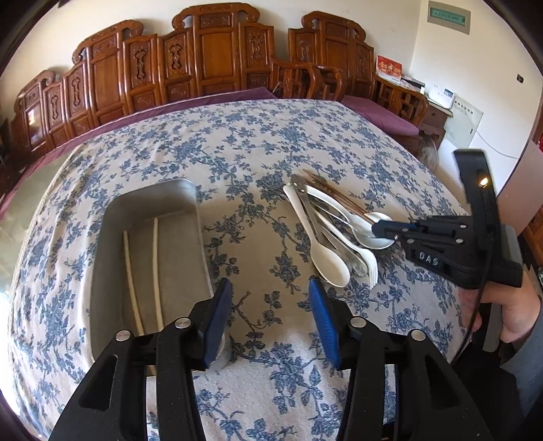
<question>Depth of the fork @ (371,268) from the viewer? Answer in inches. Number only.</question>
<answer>8.5</answer>
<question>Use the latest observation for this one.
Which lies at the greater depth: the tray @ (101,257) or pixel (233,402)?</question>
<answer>tray @ (101,257)</answer>
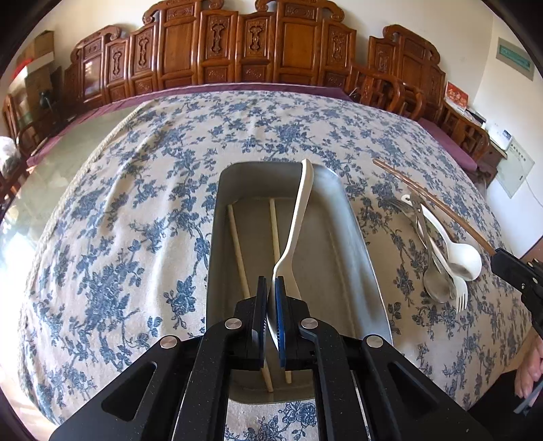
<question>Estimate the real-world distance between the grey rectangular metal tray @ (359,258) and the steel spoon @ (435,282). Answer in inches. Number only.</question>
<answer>5.5</answer>
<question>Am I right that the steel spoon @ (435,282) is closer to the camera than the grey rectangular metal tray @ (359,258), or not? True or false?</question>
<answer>false</answer>
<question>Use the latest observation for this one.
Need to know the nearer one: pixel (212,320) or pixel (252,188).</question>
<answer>pixel (212,320)</answer>
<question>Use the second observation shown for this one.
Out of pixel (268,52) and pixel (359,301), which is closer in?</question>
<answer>pixel (359,301)</answer>
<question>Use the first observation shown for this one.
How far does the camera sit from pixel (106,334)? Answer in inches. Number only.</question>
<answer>4.9</answer>
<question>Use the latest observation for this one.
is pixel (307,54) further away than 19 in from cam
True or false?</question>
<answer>true</answer>
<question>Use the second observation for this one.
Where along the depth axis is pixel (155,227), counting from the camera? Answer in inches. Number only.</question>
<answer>8.6</answer>
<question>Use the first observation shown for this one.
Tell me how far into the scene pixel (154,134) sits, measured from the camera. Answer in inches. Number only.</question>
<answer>17.4</answer>
